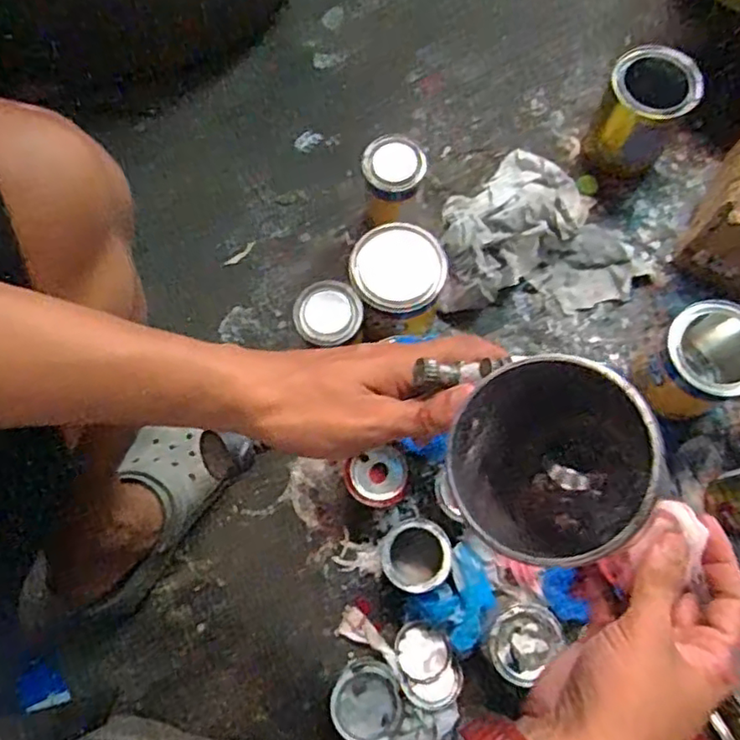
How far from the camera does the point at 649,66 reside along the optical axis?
2.562 feet

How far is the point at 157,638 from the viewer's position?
0.713 meters

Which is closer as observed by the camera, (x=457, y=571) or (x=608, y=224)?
(x=457, y=571)

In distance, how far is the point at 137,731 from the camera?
2.103ft

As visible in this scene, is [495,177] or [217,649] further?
[495,177]

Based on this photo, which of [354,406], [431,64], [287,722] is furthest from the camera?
[431,64]

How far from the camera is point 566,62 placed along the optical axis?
0.937 metres

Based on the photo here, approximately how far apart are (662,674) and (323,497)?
0.502 meters

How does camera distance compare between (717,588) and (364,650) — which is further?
(364,650)

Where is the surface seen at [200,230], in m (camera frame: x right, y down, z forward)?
(-0.226, -0.186, 0.859)

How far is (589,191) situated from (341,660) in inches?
26.47

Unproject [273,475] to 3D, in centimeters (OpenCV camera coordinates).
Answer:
(-11.6, 12.7, 77.1)

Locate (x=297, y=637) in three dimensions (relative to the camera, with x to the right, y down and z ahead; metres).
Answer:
(-0.081, 0.300, 0.720)

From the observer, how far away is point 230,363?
0.337 m

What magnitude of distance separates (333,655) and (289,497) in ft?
0.597

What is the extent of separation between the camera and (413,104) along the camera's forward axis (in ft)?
3.048

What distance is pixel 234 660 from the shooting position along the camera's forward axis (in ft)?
2.339

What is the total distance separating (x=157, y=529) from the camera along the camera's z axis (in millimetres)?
658

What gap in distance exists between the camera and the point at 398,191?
0.743m

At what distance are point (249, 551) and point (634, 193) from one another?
684 mm

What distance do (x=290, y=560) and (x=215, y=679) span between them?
0.483 ft

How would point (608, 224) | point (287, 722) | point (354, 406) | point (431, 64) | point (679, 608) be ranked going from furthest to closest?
point (431, 64)
point (608, 224)
point (287, 722)
point (679, 608)
point (354, 406)

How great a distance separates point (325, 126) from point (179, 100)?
21.1 cm
